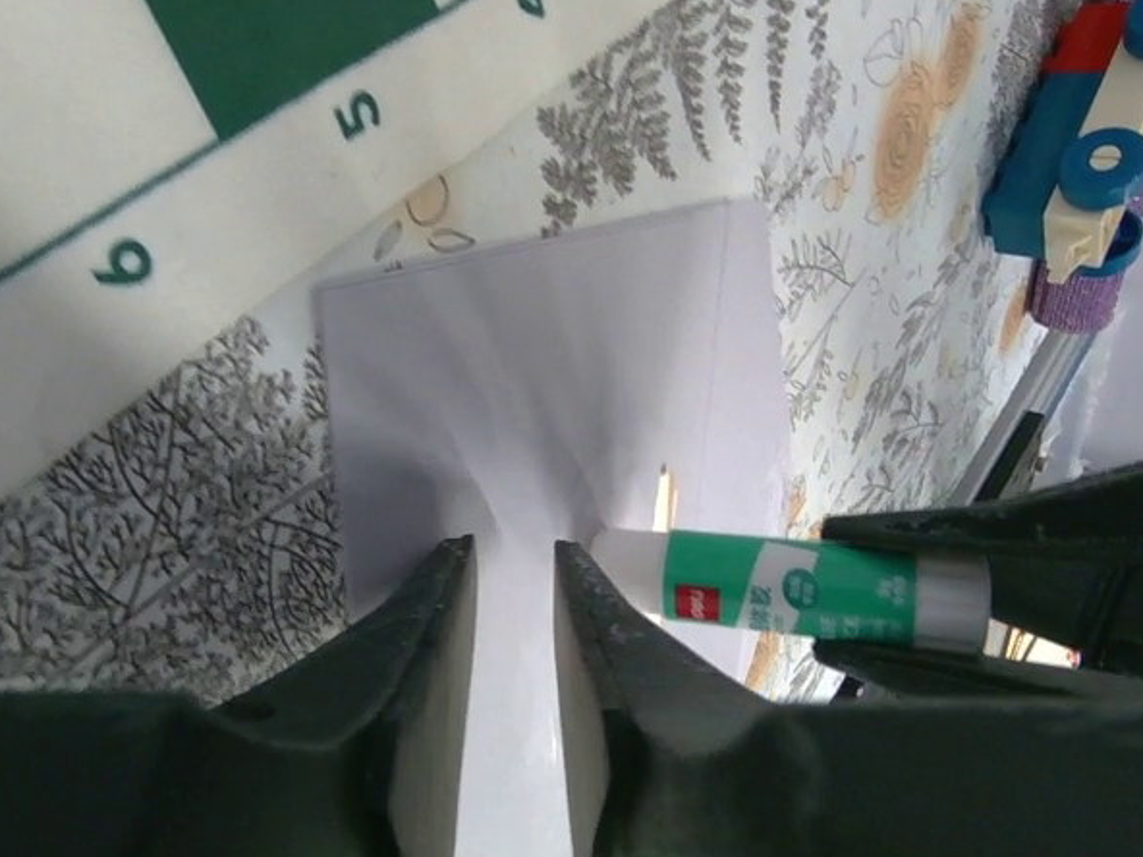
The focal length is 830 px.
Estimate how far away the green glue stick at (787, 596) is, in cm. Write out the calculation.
True span ≈ 1.8 cm
Edges: (784, 632), (793, 542)
Span in pixels = √((793 - 784)² + (632 - 542)²) = 90 px
Distance = focal length × true span / span in pixels = 830 × 1.8 / 90 = 16.6 cm
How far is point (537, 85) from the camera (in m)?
0.132
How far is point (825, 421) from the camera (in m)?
0.269
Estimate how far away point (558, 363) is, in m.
0.158
